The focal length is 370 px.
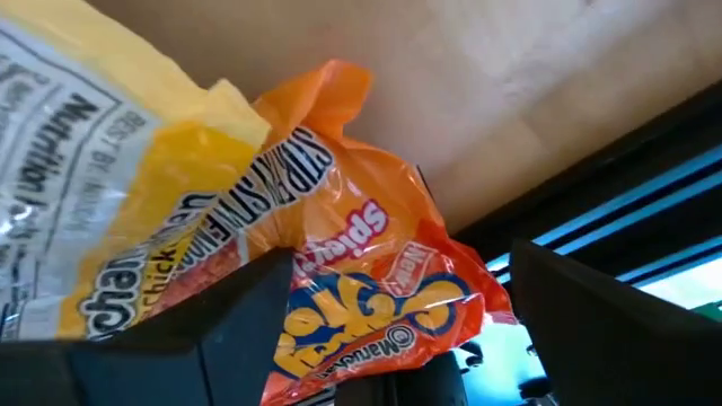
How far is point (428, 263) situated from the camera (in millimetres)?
99

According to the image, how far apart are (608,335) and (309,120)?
76mm

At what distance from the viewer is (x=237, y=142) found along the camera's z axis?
2.76 inches

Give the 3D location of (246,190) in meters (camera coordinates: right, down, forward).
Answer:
(-0.028, -0.003, 0.091)

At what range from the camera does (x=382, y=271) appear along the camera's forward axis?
99mm

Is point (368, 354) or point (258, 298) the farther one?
point (368, 354)

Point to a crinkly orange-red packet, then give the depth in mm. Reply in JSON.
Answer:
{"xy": [372, 283], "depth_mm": 100}

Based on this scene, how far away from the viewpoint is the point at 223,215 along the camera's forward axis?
95 millimetres

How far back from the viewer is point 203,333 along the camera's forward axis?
0.059m

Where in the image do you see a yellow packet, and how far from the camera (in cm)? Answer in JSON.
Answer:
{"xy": [103, 192], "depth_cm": 6.7}

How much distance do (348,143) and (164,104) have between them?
0.134 feet

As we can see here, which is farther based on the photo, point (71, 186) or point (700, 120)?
point (700, 120)

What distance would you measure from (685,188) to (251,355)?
133 mm

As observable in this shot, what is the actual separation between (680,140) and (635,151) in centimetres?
1.1

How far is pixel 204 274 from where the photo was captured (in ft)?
0.333

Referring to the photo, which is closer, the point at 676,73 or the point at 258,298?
the point at 258,298

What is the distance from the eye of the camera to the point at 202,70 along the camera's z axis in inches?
3.62

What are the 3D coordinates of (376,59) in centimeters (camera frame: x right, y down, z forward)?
(0.4, -3.7, 9.3)

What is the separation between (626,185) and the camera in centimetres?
11.3
